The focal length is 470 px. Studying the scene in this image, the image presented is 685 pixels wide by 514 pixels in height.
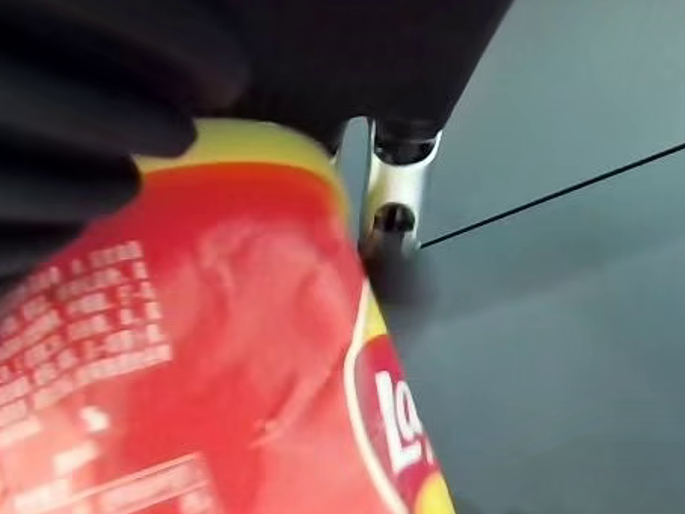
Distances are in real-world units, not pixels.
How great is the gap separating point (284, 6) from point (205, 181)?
0.091 ft

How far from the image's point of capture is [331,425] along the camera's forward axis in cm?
7.5

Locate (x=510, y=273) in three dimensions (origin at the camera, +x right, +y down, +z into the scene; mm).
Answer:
(88, 9, 264)

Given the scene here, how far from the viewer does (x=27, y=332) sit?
0.067 meters

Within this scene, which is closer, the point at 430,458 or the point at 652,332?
the point at 430,458

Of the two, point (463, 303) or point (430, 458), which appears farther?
point (463, 303)

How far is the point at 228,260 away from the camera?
73 mm

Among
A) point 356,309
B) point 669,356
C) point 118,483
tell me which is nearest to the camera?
point 118,483

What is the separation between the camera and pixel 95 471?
63 mm

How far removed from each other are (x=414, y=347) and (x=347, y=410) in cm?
20.0

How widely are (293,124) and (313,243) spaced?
0.023 meters

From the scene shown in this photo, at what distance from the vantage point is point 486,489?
0.258m

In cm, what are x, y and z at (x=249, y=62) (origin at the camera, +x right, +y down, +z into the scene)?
(-1.3, -2.7, 6.6)

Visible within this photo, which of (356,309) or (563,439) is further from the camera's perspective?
(563,439)

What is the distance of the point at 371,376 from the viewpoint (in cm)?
8.0

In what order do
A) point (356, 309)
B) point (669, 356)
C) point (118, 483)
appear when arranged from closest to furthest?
point (118, 483), point (356, 309), point (669, 356)

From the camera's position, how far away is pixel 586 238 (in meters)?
0.259

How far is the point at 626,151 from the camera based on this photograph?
0.846 ft

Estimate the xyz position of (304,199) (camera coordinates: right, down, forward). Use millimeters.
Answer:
(-7, -10, 83)

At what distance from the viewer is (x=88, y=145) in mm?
54

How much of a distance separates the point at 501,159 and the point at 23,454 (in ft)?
0.842

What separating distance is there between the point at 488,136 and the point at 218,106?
228mm

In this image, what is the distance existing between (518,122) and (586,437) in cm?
16.6
